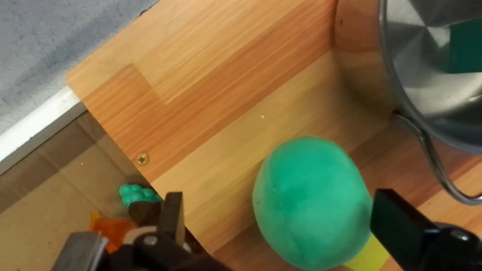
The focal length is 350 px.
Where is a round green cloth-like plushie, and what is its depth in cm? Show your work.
Position in the image: (311, 194)
Endpoints: (283, 144), (339, 264)
Apparent span = √((339 − 283)² + (264 − 144)²) = 132 px
True span ≈ 6.5 cm
Depth = focal length × true span ÷ apparent span = 350 × 6.5 ÷ 132 = 17.2 cm
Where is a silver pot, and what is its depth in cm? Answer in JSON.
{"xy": [465, 108], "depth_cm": 19.6}
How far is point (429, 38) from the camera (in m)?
0.19
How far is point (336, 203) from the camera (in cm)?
15.8
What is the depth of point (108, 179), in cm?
29.7
